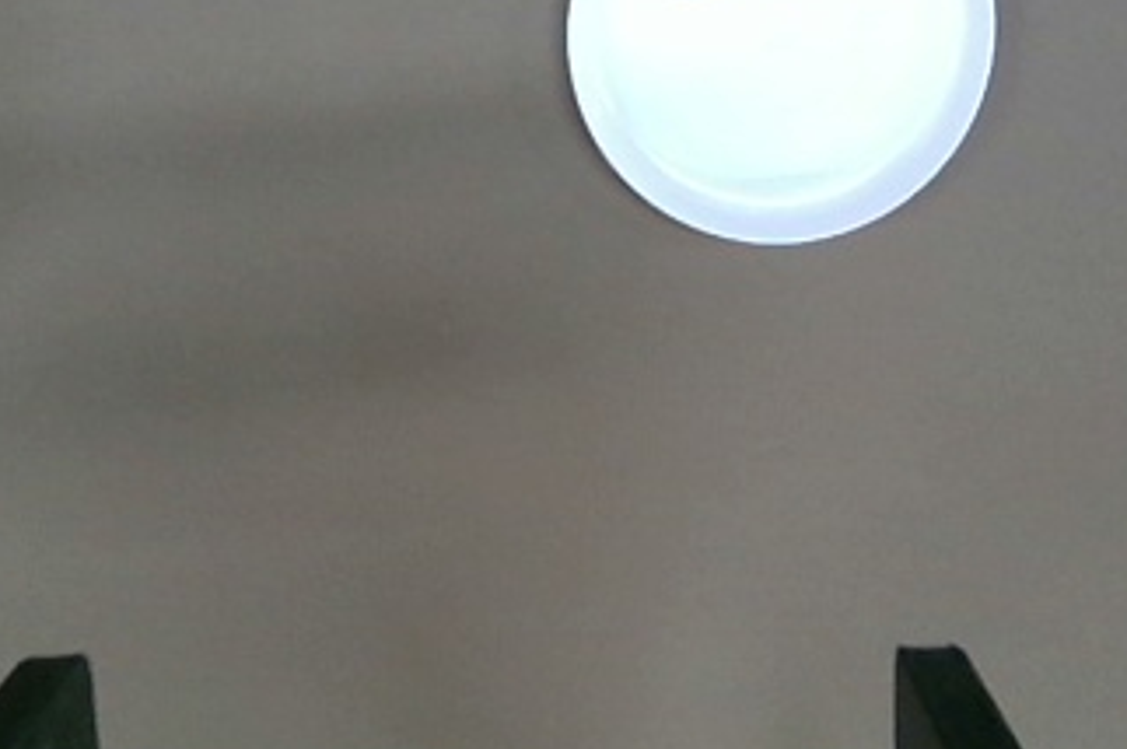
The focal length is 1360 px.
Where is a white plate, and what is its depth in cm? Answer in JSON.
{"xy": [782, 99], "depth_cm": 60.5}
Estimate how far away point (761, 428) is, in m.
0.641
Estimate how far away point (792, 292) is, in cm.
62.7
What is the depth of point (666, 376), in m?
0.636
